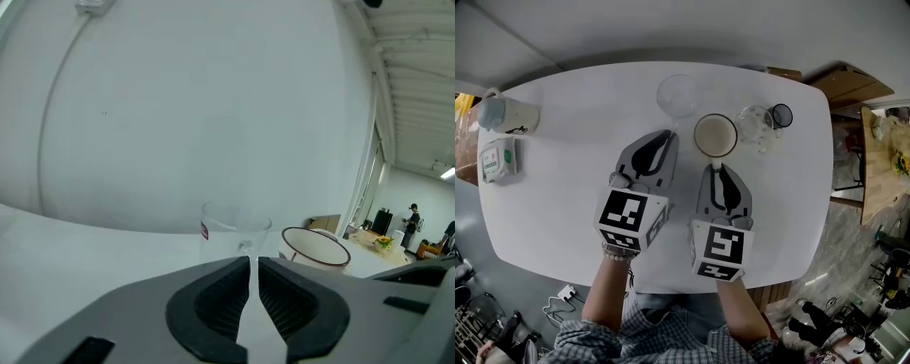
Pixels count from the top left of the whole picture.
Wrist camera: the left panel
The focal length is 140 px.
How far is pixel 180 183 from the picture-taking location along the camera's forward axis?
373mm

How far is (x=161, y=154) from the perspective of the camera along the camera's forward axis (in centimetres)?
33.8

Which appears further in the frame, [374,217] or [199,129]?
[374,217]

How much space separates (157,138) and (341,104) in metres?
0.980

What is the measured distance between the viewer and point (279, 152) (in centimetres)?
49.9

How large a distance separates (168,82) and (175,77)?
22 millimetres

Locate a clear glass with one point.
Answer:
(233, 231)

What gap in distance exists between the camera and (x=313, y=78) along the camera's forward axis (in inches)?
19.43

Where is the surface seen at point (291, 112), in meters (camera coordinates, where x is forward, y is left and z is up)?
(0.482, -0.236, 0.271)

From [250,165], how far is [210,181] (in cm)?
14.3

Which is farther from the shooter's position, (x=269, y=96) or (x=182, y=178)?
(x=269, y=96)

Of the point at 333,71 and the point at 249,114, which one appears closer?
the point at 249,114

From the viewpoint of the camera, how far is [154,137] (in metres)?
0.322

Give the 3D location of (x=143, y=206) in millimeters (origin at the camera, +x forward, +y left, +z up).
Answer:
(343, 214, -60)

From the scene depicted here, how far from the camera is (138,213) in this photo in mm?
339

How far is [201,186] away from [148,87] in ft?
0.919

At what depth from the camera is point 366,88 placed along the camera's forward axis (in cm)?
82.2

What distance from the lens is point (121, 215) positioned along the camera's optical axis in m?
0.320
